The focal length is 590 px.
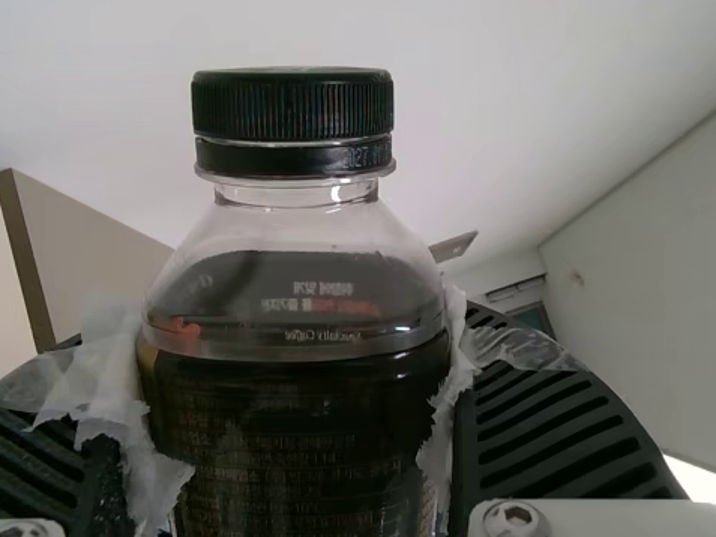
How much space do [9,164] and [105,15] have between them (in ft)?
1.033

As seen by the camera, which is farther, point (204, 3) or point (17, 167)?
point (17, 167)

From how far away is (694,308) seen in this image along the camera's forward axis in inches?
64.36

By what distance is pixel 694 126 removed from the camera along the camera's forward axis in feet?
4.840

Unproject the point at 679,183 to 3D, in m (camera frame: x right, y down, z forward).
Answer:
(0.858, -0.225, 1.584)

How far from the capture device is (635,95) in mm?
1203

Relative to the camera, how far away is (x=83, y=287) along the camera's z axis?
35.62 inches

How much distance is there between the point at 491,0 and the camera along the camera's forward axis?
0.760 meters

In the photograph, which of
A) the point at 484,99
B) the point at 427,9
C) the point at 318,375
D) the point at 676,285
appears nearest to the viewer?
the point at 318,375

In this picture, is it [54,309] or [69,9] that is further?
[54,309]

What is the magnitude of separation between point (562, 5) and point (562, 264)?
1.511 meters

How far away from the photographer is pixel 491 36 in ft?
2.745

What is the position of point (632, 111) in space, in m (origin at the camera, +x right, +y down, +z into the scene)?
(0.597, -0.340, 1.294)

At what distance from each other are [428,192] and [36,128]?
84.3cm

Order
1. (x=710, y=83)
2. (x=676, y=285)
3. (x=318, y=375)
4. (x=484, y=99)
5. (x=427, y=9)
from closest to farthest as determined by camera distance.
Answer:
1. (x=318, y=375)
2. (x=427, y=9)
3. (x=484, y=99)
4. (x=710, y=83)
5. (x=676, y=285)

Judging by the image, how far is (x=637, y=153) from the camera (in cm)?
151.9

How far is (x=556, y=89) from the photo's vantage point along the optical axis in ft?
3.508

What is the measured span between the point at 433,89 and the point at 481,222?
828 mm

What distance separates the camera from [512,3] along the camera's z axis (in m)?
0.783

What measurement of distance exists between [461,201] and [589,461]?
1439mm

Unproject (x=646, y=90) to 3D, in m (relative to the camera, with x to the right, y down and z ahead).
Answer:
(0.576, -0.355, 1.191)

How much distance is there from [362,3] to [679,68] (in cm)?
75.9

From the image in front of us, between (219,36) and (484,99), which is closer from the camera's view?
(219,36)
